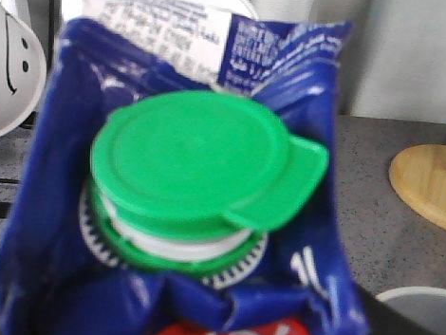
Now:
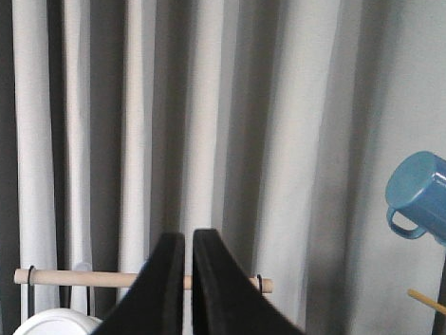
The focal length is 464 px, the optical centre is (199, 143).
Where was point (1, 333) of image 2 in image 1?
out of view
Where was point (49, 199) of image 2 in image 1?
out of view
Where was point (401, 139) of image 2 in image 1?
out of view
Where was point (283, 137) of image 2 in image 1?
out of view
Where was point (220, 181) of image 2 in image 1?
out of view
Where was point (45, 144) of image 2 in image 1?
out of view
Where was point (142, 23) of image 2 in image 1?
out of view
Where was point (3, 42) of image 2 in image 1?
out of view
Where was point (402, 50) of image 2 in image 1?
out of view
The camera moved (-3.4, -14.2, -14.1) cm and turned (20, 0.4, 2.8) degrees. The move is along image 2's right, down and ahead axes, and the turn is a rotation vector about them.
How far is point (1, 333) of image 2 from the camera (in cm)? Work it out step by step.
Match in image 1: out of view, so can't triangulate
Depth by eye ≈ 60.7 cm
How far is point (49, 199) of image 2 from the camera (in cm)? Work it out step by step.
Match in image 1: out of view, so can't triangulate
Depth by eye ≈ 55.6 cm
